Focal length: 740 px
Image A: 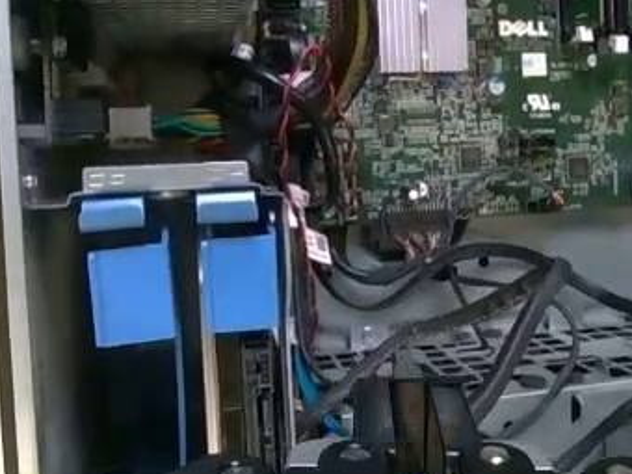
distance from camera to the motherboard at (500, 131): 359 millimetres
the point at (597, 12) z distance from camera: 331 millimetres
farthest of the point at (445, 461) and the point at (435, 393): the point at (435, 393)
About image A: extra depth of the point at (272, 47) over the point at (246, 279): 120 millimetres
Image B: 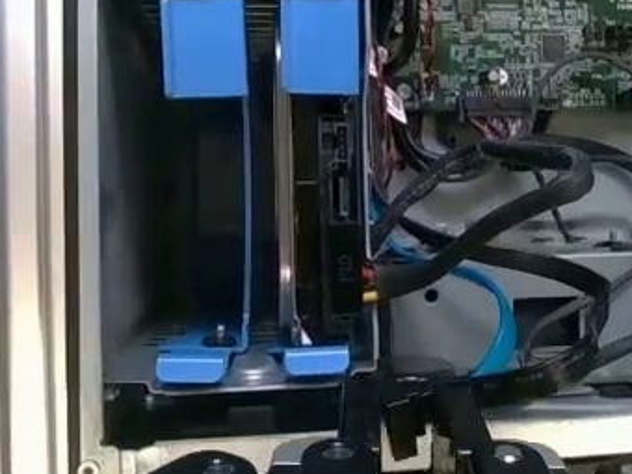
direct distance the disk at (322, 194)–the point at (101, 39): 68 millimetres
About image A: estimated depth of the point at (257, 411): 216 millimetres
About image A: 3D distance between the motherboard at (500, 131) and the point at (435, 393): 241 millimetres
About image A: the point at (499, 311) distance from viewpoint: 361 millimetres
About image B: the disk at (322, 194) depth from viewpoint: 196 millimetres
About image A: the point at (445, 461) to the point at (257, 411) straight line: 104 millimetres
